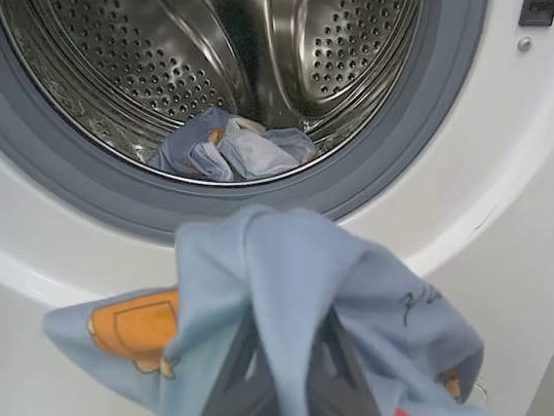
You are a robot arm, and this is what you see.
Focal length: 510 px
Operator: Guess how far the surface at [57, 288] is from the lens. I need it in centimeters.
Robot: 38.1
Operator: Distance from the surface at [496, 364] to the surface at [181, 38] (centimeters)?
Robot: 50.5
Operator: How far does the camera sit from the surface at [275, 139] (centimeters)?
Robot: 48.7
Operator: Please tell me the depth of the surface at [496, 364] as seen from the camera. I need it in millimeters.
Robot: 450
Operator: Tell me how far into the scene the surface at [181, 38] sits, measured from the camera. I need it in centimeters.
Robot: 62.4
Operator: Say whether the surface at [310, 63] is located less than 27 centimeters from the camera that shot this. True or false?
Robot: false
